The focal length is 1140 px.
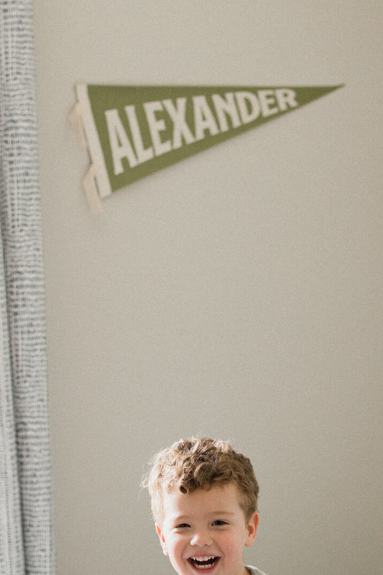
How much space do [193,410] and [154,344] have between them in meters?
0.21

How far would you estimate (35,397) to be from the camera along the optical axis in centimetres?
260

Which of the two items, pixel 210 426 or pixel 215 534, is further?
pixel 210 426

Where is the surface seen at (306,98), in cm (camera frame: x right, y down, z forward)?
(32, -51, 316)

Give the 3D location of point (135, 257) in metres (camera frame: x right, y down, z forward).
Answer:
(-0.14, -0.08, 2.91)

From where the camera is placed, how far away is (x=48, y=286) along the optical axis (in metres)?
2.81

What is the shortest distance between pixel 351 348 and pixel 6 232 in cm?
110

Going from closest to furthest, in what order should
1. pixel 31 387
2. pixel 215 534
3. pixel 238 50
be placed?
pixel 215 534
pixel 31 387
pixel 238 50

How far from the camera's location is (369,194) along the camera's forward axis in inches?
128

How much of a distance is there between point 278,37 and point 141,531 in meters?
1.37

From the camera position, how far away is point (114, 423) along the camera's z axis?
113 inches

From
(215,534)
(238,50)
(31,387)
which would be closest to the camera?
(215,534)

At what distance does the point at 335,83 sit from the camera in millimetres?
3213

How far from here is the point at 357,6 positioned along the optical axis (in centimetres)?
325

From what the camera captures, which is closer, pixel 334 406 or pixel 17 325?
pixel 17 325

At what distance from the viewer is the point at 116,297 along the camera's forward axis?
2.88 meters

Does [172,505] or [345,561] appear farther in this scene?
[345,561]

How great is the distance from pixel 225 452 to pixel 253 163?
1.53 meters

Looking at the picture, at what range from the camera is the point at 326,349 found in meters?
3.18

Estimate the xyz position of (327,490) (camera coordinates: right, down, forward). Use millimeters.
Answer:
(381, 570, 3172)

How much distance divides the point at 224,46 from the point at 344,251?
0.66m

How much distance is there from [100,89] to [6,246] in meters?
0.49

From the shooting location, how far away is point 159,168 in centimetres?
292
